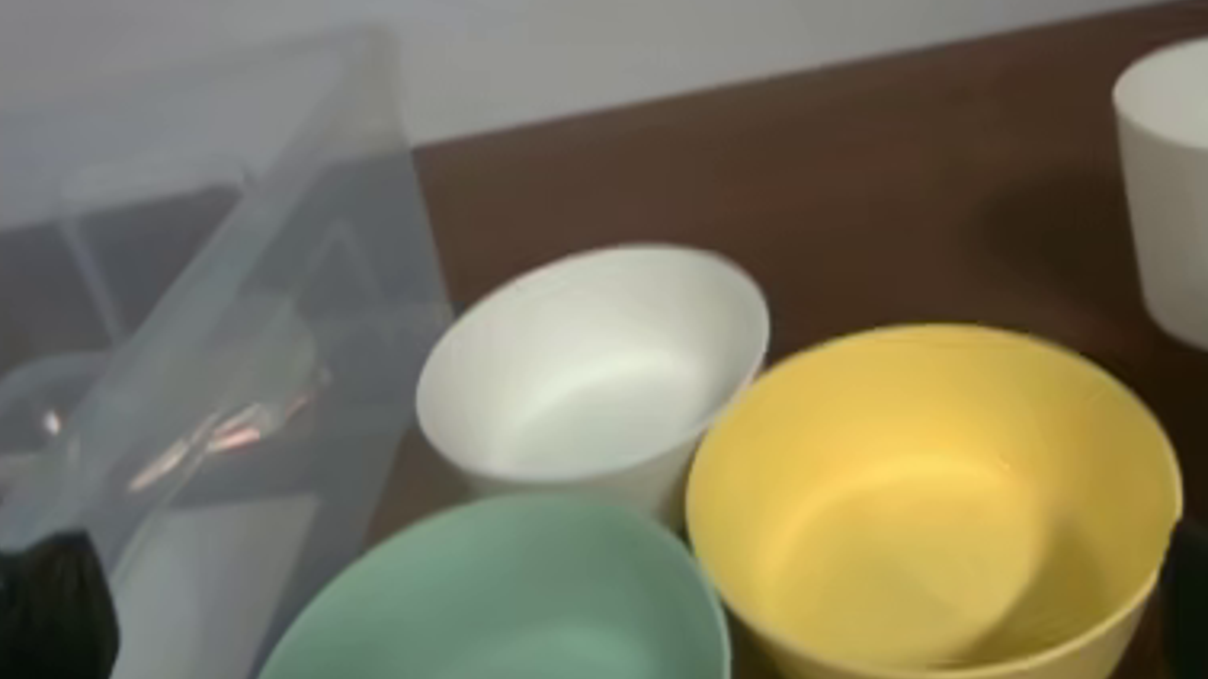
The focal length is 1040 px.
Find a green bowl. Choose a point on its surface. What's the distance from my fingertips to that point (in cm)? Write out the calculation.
Where the fingertips would meet: at (607, 589), depth ~ 9.5 cm
Green bowl: at (507, 658), depth ~ 29.7 cm
Forward = object depth - fingertip depth = 29.7 - 9.5 = 20.2 cm
Right of the fingertips ~ -2.9 cm
Down from the fingertips ~ 9.4 cm
Straight-line distance = sqrt(forward**2 + right**2 + down**2) = sqrt(20.2**2 + (-2.9)**2 + 9.4**2) = 22.5 cm
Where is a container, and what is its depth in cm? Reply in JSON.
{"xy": [88, 280], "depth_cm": 48.6}
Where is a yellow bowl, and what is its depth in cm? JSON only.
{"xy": [934, 482], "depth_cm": 31.7}
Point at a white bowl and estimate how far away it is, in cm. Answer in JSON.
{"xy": [587, 373], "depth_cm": 40.3}
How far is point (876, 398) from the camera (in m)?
0.318
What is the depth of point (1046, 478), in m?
0.300
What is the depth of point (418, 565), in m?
0.289
